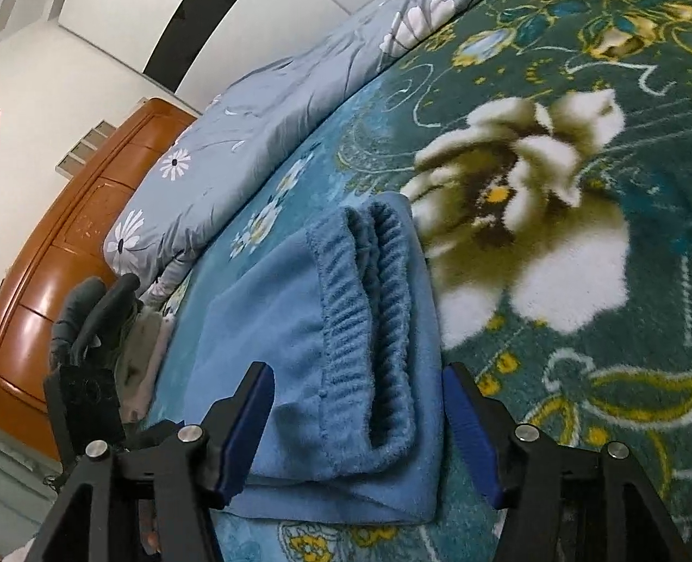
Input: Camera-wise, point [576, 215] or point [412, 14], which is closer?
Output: Point [576, 215] is closer to the camera.
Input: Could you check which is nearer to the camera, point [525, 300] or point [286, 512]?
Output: Point [525, 300], it seems.
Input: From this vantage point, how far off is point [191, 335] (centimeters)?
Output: Its depth is about 50.1 cm.
